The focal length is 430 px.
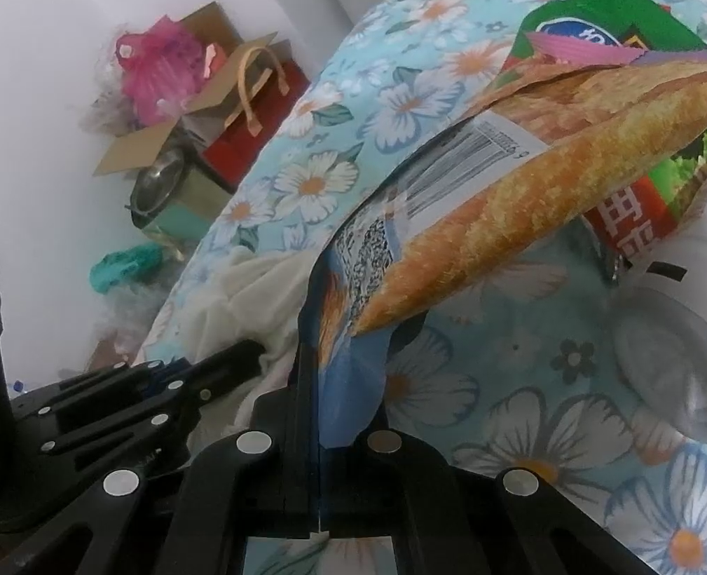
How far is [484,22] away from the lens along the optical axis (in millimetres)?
279

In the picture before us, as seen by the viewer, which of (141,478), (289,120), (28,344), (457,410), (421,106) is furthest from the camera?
(28,344)

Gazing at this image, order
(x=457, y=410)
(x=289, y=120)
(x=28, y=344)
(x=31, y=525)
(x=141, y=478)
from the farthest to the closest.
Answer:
(x=28, y=344) > (x=289, y=120) > (x=457, y=410) > (x=31, y=525) > (x=141, y=478)

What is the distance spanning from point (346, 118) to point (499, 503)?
27.7 cm

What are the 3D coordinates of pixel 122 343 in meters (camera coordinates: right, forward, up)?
(-0.581, 0.982, -0.151)

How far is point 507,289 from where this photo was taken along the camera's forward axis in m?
0.174

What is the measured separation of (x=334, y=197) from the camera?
0.255m

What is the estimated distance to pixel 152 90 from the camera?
87.1 cm

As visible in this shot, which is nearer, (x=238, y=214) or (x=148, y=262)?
(x=238, y=214)

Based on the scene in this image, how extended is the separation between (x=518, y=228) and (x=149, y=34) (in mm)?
1058

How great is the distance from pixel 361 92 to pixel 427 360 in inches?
8.56

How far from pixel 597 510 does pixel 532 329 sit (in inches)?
2.95

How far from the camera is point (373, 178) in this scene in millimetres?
249

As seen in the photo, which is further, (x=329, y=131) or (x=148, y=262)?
(x=148, y=262)

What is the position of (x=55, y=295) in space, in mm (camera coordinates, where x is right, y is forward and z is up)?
(-815, 990, -39)

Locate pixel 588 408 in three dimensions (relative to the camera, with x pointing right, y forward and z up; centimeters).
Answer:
(8.4, 13.4, -4.4)

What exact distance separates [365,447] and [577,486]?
0.301ft

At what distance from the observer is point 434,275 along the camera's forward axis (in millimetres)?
74

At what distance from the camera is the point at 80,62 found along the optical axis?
0.904 m

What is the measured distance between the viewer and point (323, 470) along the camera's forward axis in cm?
8.1

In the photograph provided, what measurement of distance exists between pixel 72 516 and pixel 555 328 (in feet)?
0.532

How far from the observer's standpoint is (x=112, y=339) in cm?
102.7

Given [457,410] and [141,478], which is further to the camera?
[457,410]
